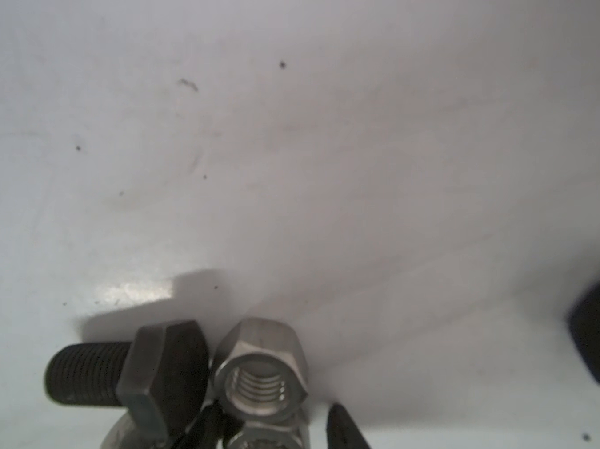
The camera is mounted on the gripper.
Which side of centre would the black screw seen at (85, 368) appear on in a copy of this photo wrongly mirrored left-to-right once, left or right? right
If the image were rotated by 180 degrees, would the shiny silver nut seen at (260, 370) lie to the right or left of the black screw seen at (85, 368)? left
